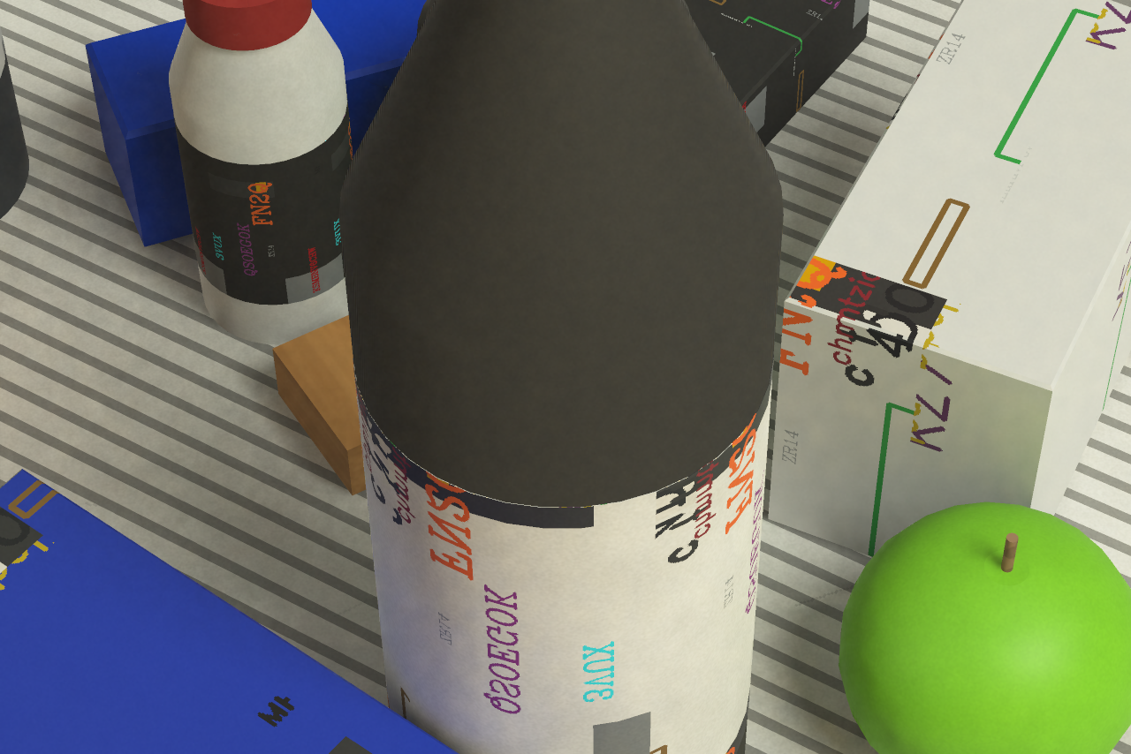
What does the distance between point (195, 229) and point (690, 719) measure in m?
0.22

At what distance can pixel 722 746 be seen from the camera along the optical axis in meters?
0.54

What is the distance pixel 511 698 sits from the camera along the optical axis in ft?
1.66

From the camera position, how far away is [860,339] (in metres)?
0.59

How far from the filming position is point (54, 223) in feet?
2.36

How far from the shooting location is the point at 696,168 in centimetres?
43.0

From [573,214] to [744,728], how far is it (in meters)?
0.17

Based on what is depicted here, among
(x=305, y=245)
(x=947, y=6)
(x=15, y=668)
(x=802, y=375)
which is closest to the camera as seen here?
(x=15, y=668)

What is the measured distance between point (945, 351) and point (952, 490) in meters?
0.04

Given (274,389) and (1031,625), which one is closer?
(1031,625)

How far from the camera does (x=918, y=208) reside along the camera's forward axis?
609 mm

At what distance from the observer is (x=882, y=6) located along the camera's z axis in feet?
2.54

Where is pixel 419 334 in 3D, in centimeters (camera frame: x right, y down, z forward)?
(-2.4, -0.7, 44.0)

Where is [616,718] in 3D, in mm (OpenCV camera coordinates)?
(10, 65, 510)

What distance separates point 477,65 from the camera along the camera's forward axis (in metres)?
0.42

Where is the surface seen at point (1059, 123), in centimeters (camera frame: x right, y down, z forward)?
(11.6, -5.9, 62.8)

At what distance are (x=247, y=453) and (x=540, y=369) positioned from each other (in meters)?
0.24

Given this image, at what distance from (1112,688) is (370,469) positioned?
17.3 cm

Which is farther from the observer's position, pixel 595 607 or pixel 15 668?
pixel 15 668

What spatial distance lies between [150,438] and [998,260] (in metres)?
0.22

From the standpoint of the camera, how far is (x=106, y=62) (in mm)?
700

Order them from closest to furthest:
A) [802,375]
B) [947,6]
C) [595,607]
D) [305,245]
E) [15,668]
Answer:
[595,607] < [15,668] < [802,375] < [305,245] < [947,6]

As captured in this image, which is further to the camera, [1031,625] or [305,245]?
[305,245]
